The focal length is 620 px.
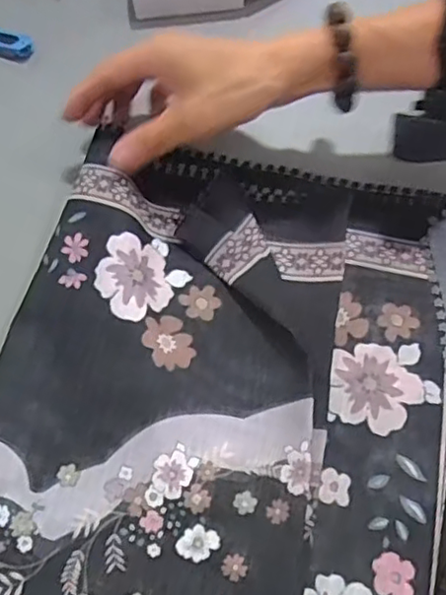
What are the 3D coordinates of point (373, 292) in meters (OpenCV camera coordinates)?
(0.100, -0.004, 0.412)

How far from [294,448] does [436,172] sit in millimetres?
215

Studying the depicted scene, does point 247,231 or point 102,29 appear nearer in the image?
point 247,231

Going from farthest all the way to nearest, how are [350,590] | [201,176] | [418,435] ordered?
[201,176] > [418,435] > [350,590]

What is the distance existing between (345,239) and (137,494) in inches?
8.39

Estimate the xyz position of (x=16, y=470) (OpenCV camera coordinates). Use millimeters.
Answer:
(-116, 96, 359)

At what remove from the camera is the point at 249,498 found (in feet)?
1.162

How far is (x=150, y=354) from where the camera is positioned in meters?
0.381

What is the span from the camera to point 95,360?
1.254 feet

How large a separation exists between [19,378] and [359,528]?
0.214 m

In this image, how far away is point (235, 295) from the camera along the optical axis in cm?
40.6

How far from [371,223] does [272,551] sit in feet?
0.722

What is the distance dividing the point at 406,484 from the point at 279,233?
0.179 metres

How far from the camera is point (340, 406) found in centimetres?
37.9

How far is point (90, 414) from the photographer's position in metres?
0.373

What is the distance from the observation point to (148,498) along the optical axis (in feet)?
1.162

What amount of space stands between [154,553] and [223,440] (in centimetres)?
6.9

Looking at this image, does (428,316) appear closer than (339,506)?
No

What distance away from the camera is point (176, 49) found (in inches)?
15.27

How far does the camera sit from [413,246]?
423mm

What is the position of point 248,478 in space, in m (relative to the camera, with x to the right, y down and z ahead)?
(0.014, 0.102, 0.360)

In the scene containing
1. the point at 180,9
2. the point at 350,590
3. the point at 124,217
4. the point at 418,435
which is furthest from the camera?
the point at 180,9

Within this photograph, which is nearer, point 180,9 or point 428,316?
point 428,316
